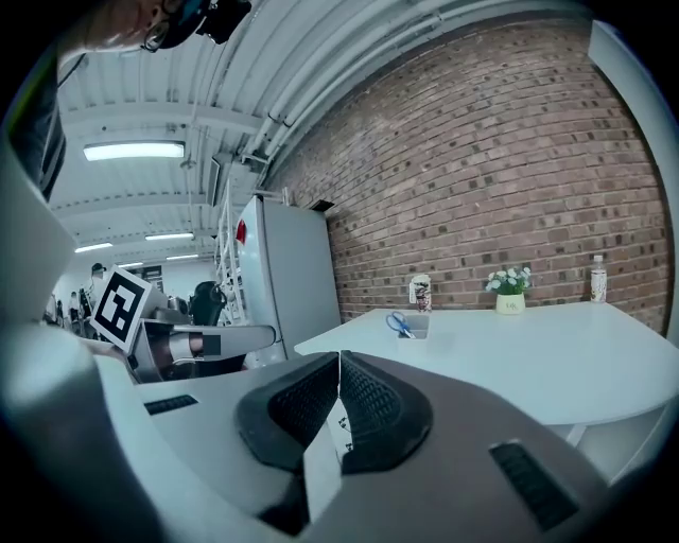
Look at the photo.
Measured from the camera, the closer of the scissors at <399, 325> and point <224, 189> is the scissors at <399, 325>.
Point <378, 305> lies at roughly 101 centimetres from the camera.
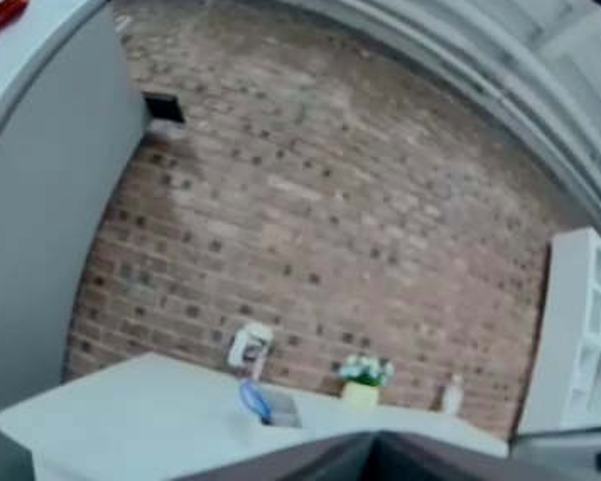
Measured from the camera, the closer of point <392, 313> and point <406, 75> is point <392, 313>.
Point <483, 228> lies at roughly 107 centimetres from the camera.
